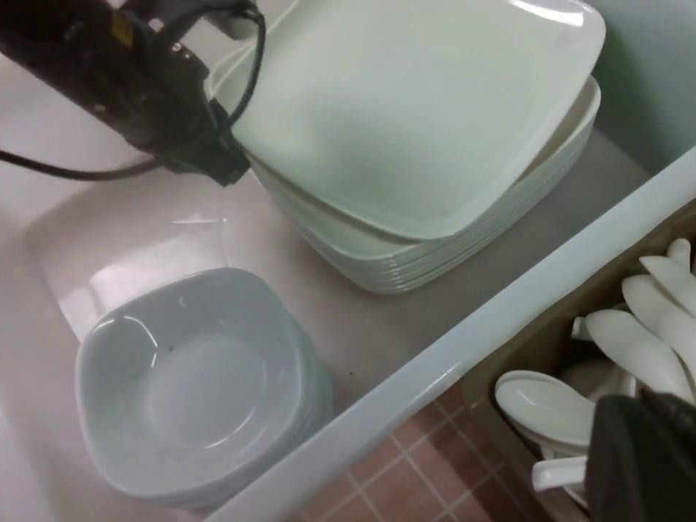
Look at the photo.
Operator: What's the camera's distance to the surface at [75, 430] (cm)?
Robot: 40.5 centimeters
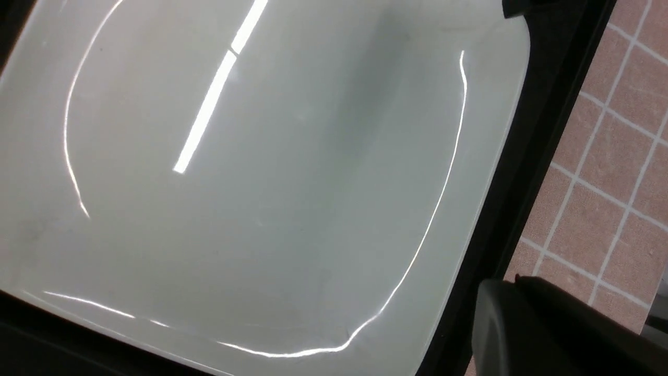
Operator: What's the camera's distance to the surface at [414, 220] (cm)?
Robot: 25.7 centimeters
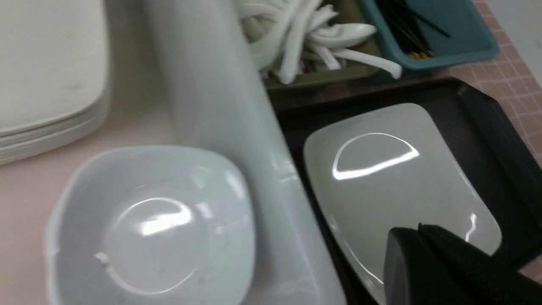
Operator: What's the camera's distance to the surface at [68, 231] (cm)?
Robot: 23.3 centimeters
